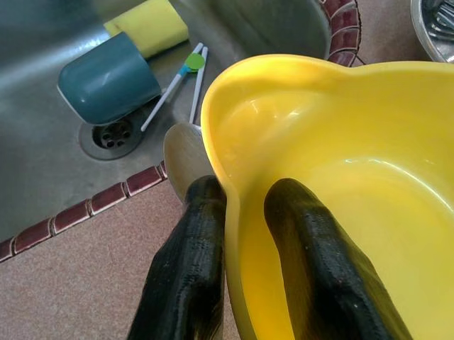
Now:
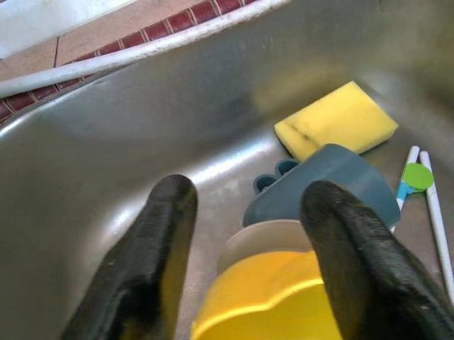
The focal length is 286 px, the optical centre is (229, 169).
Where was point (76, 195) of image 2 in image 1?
out of view
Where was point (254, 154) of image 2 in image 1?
[92, 47]
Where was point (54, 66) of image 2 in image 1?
out of view
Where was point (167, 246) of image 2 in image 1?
on the gripper
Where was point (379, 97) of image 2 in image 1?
[182, 8]
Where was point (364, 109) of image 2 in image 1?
[167, 15]
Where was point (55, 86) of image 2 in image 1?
out of view
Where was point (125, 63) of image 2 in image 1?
out of view
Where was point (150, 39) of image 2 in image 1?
out of view
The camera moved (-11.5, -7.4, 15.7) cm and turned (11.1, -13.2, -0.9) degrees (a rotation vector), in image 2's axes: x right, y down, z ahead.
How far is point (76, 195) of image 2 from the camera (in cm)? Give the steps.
In image 1: out of view, so can't triangulate
Depth by eye ≈ 24.2 cm
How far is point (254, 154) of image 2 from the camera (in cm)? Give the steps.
In image 1: (92, 47)
Lens distortion: small
Corrected for the turn = (92, 47) rotated by (-11.1, 13.2, 0.9) degrees = (173, 113)
Shift in x = 173 − 254 = -81 px
Pixels from centre = 173 − 229 = -56 px
Depth = (focal length × move right − pixels from centre × move ahead) ÷ shift = (286 × (-11.5) − (-56) × 15.7) ÷ (-81) = (-3289 − (-879.2)) ÷ (-81) = -2409.8 ÷ (-81) = 29.8 cm
